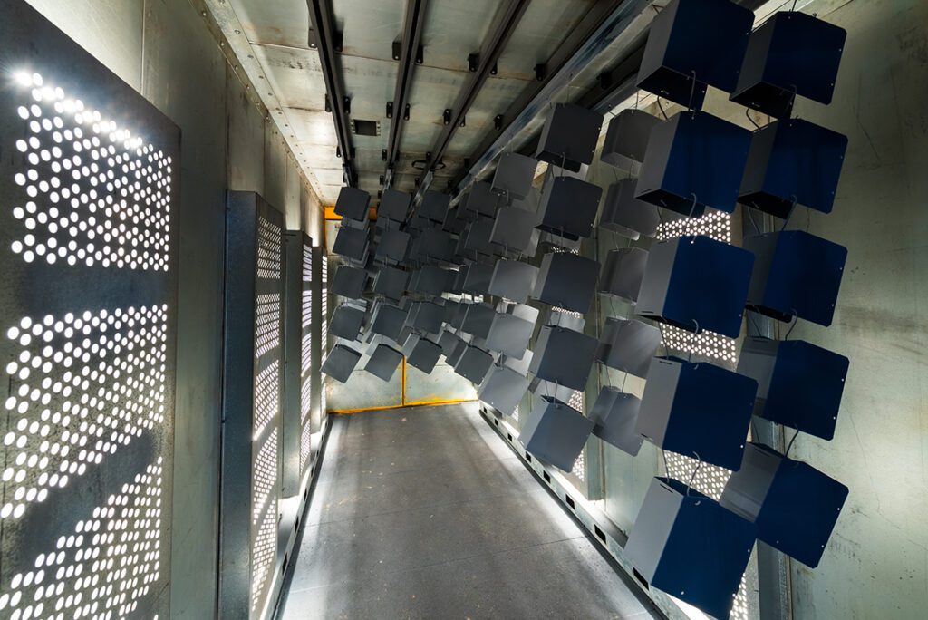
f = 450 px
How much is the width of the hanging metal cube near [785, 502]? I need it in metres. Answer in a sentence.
It's about 0.31 meters across.
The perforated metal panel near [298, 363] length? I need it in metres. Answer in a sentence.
I make the perforated metal panel near [298, 363] about 1.50 meters.
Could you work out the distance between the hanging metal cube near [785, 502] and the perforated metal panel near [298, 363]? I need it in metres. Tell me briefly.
Roughly 2.27 meters in a straight line.
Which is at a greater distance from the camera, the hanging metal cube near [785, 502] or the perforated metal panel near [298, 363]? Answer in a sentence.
The perforated metal panel, it's more distant.
